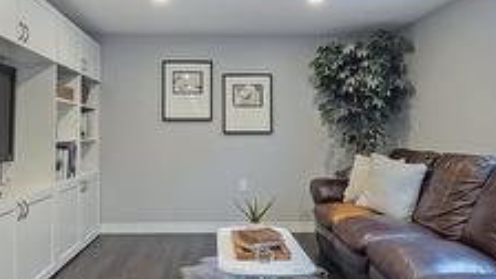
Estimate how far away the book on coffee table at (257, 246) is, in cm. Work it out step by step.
Edge pixels: (232, 244), (285, 244)
Physical span ≈ 32.1 cm
Span in the image = 285 − 232 = 53 px
Focal length ≈ 450 px
Distance from the camera = focal length × physical span ÷ span in the image = 450 × 32.1 ÷ 53 = 272.5 cm
